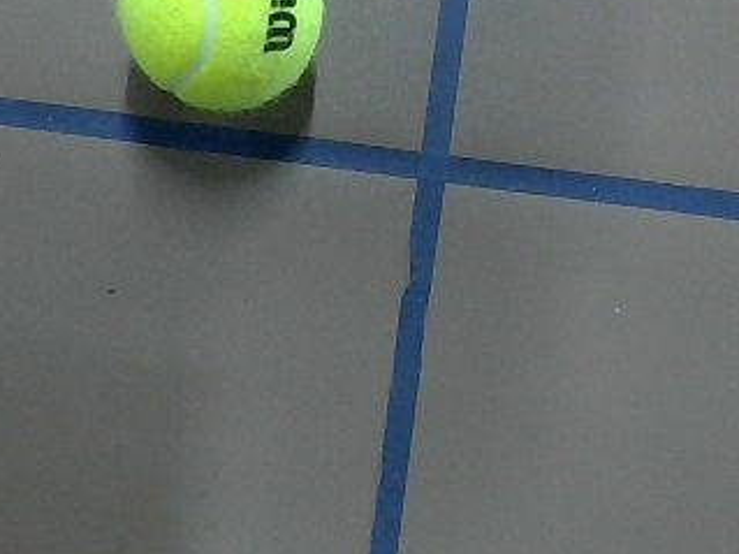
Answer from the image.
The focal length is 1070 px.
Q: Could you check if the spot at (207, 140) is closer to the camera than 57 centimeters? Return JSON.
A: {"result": true}
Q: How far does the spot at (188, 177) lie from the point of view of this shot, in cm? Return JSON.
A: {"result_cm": 38.6}
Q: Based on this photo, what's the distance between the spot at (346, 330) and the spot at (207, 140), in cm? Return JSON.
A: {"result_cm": 8.6}
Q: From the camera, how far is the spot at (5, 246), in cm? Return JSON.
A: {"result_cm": 38.1}
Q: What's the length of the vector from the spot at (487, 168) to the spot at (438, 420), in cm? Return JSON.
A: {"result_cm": 9.3}
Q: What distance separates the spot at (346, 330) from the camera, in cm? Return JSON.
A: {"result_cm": 38.6}
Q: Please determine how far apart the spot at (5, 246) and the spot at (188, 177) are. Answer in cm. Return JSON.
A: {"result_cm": 7.1}
